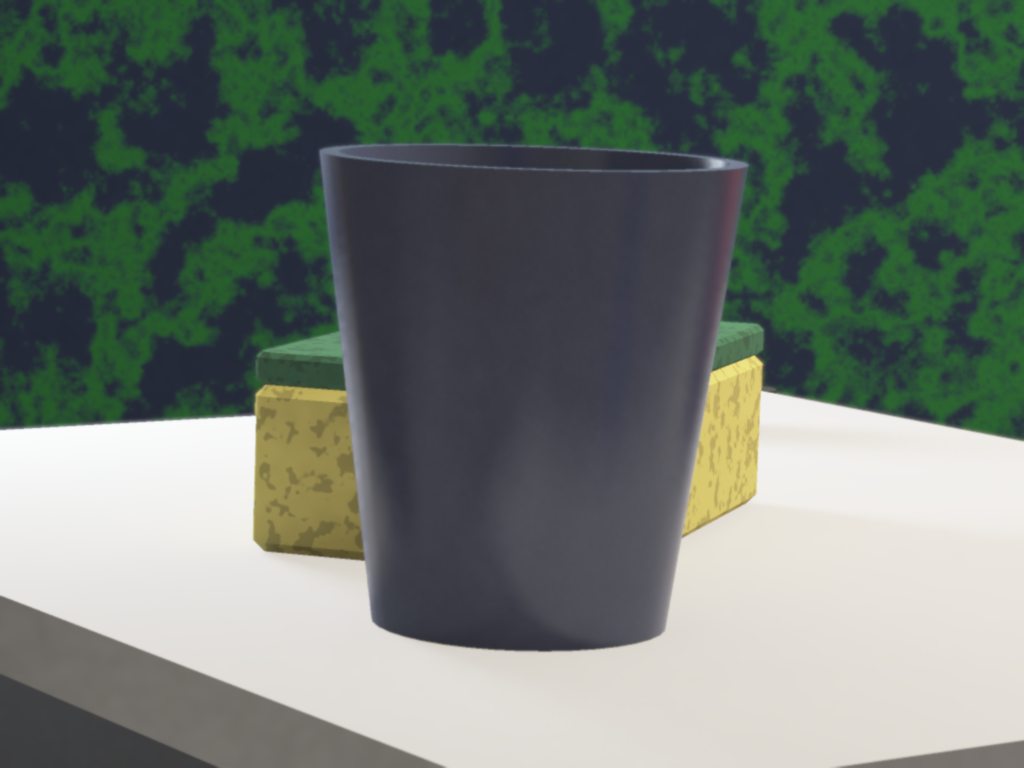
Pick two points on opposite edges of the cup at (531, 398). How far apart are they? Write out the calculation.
Physical span ≈ 5.8 cm
Edge pixels: (346, 392), (705, 404)
Span in the image = sqrt((705 - 346)^2 + (404 - 392)^2) = 359 px
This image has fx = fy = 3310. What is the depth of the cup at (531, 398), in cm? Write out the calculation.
Depth = focal length * physical span / span in the image = 3310 * 5.8 / 359 = 53.5 cm
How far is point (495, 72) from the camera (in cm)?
439.1
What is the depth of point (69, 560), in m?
0.587
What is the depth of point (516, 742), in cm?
46.0
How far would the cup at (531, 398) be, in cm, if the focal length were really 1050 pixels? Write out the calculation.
Depth = focal length * physical span / span in the image = 1050 * 5.8 / 359 = 17.0 cm
